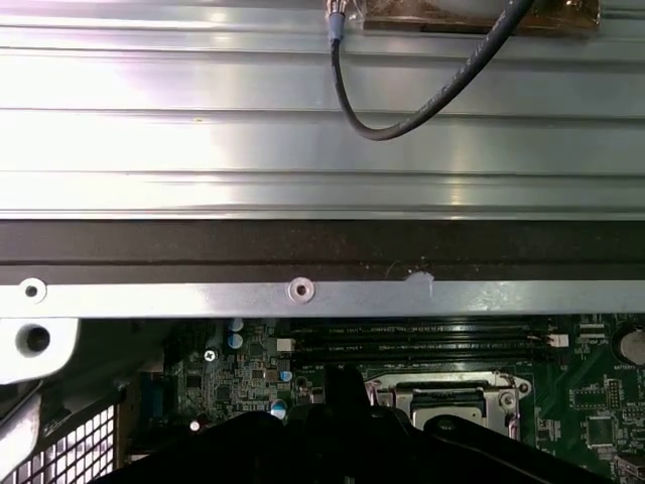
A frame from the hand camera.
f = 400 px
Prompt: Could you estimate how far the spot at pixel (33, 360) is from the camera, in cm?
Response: roughly 7.5 centimetres

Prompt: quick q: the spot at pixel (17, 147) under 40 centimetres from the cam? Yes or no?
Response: yes

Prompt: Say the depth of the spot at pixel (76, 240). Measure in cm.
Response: roughly 7.6 centimetres

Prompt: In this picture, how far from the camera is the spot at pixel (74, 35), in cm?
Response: roughly 25.6 centimetres

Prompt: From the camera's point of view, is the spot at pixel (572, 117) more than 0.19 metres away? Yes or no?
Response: yes

